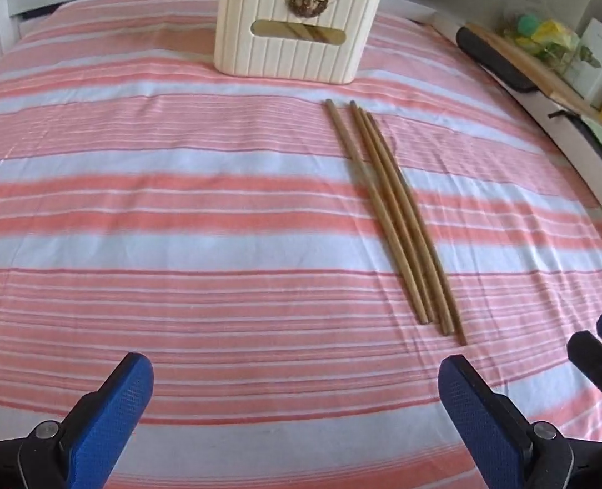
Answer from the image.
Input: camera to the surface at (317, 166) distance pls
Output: 0.261 m
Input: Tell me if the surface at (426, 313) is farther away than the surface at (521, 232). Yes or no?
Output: no
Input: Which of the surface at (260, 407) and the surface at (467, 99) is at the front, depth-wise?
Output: the surface at (260, 407)
